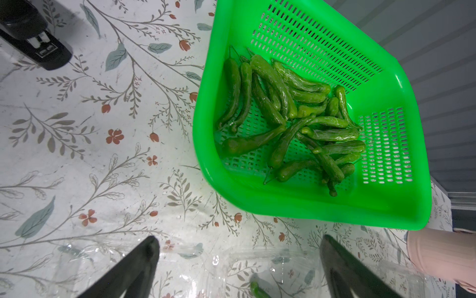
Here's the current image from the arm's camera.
To grab the green basket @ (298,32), do I steer left or right?
(1) right
(2) left
1
How far away from the fingertips is the small green pepper @ (235,146)?
(1) 132 millimeters
(2) 66 millimeters
(3) 16 millimeters
(4) 33 millimeters
1
I need the approach-axis distance from the fingertips to the green basket.
(1) 131 millimeters
(2) 429 millimeters
(3) 237 millimeters
3
